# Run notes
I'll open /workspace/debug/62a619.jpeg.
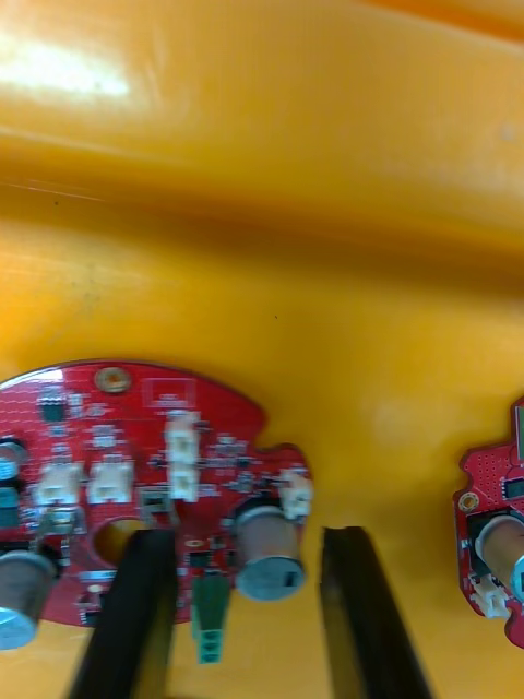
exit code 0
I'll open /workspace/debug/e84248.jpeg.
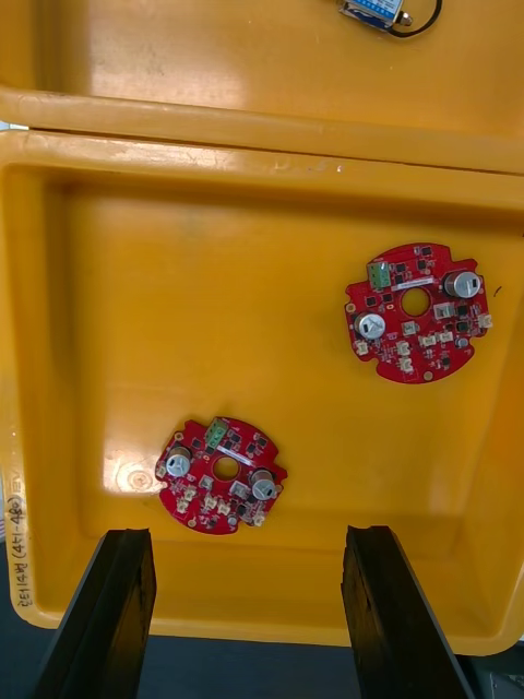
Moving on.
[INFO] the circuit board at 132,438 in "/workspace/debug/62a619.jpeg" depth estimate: 10 cm.
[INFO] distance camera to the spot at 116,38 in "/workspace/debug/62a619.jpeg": 9 cm.
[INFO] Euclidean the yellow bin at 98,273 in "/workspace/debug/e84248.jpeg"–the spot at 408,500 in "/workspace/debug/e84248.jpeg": 28 cm.
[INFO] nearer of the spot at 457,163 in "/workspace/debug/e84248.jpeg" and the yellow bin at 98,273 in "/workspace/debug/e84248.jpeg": The spot at 457,163 in "/workspace/debug/e84248.jpeg".
